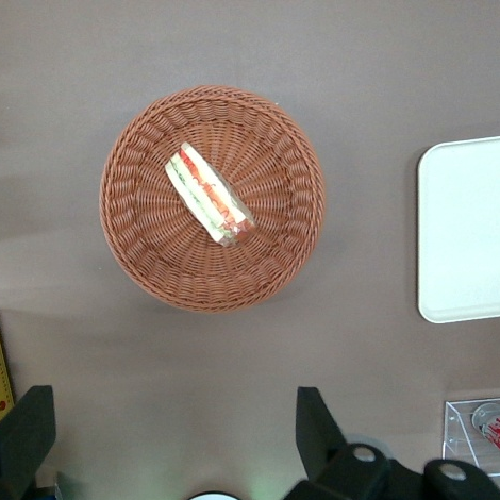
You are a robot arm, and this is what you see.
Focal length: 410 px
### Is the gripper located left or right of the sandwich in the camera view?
Left.

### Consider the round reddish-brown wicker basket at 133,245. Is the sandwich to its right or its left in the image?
Right.

